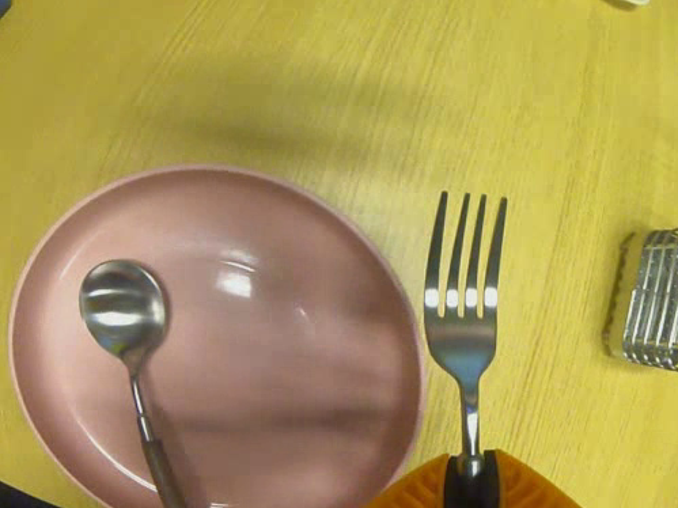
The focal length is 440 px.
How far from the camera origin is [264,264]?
22.1cm

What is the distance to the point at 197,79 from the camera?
23.3cm

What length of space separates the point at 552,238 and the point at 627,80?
7.05 inches

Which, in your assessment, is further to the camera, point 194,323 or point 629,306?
point 629,306

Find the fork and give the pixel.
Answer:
(464, 315)

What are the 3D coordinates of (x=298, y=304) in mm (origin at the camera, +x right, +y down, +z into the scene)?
(-21, 28, 222)

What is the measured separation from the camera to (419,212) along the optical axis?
243 millimetres

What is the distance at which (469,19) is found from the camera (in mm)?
260

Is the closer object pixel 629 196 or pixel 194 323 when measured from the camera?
pixel 194 323

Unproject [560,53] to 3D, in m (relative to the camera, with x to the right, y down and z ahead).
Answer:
(0.149, -0.176, 0.269)

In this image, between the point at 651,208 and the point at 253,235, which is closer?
the point at 253,235

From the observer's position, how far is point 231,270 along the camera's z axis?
21.9 cm

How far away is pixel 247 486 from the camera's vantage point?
20.7 centimetres

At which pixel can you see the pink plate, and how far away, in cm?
[277,433], 21.4 cm

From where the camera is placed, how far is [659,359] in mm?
222

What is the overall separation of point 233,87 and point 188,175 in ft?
0.245

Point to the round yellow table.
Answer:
[303,78]

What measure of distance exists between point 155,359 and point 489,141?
235mm

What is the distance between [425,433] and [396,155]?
18.4cm

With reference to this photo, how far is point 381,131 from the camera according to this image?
0.244m

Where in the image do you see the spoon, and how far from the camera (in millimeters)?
[131,352], 199 millimeters
